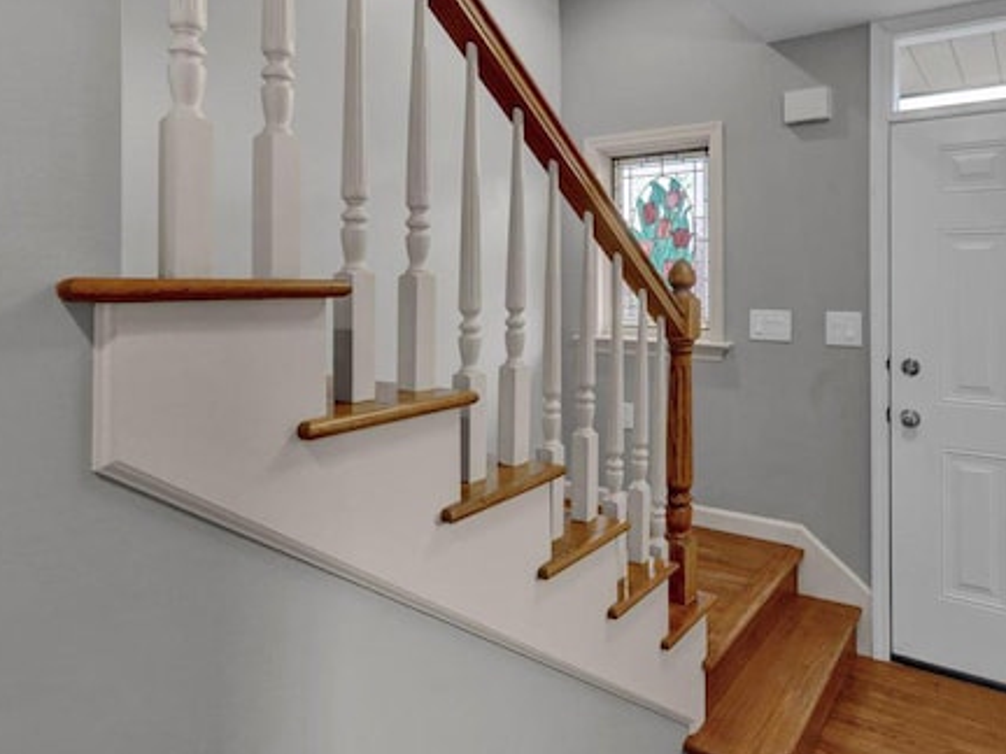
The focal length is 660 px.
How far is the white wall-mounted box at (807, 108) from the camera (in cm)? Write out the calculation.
Edges: (781, 105), (833, 105)
Physical span: about 20.8 cm
Apparent span = 833 - 781 = 52 px
Depth = focal length * physical span / apparent span = 660 * 20.8 / 52 = 264.0 cm
